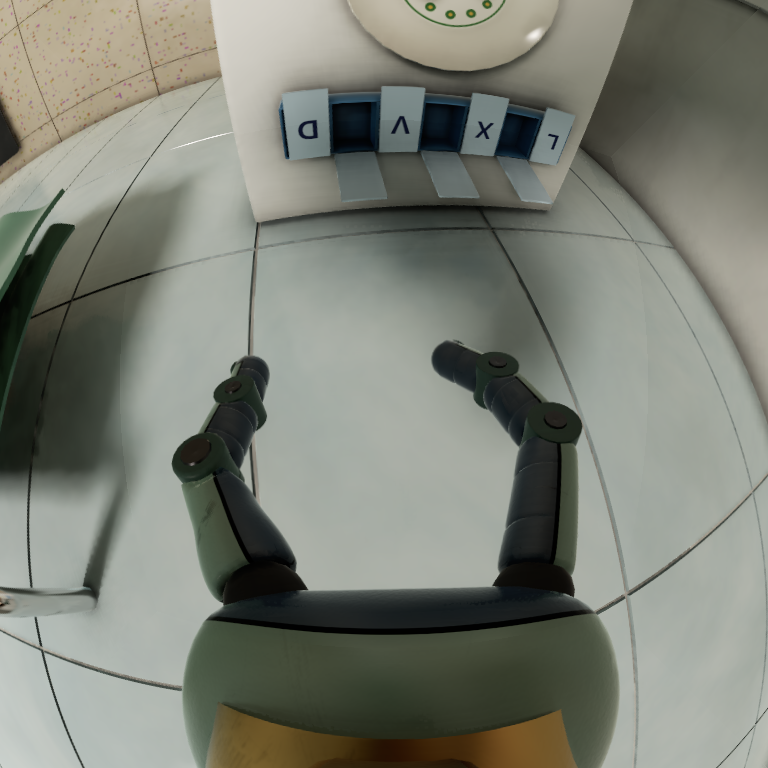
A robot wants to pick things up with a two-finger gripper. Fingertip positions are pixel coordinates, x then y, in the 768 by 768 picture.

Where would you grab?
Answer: [[481, 163], [557, 176]]

